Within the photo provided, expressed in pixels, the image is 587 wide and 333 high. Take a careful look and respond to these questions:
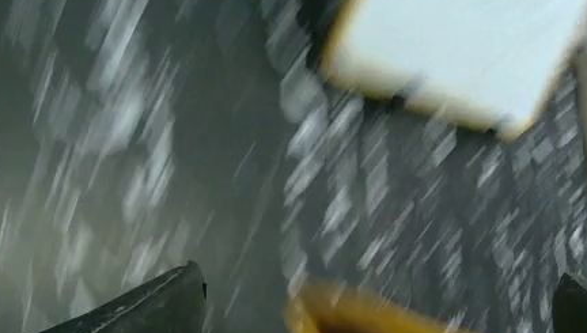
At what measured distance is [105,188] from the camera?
33.9cm

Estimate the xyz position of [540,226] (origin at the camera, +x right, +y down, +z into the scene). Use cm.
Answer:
(29.4, 7.1, 66.3)

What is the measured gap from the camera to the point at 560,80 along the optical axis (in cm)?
75.4

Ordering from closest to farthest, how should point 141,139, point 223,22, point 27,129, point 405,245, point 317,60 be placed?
point 27,129 < point 141,139 < point 223,22 < point 317,60 < point 405,245

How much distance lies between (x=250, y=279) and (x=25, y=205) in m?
0.142

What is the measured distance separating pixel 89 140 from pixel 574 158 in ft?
2.094

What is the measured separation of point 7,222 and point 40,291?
1.48 inches

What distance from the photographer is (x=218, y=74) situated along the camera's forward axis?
0.399 meters

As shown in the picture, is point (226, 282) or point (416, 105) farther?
point (416, 105)

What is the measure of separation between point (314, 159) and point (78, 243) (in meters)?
0.181

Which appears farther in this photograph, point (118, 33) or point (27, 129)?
point (118, 33)

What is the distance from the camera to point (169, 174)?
36.6cm

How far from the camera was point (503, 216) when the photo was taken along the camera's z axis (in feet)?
2.008

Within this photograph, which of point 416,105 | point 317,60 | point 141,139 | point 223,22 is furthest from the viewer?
point 416,105

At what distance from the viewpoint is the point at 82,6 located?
34.8 centimetres

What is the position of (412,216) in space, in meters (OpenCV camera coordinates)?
(0.106, 0.045, 0.510)

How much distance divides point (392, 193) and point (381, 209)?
21mm

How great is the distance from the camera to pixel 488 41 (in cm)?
50.9

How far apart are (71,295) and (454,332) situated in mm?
347

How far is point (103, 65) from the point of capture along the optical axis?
35.1 centimetres

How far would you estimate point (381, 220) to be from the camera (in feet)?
1.581

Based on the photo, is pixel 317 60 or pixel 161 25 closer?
pixel 161 25

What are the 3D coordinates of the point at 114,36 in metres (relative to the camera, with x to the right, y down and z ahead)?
(-0.099, -0.073, 0.357)
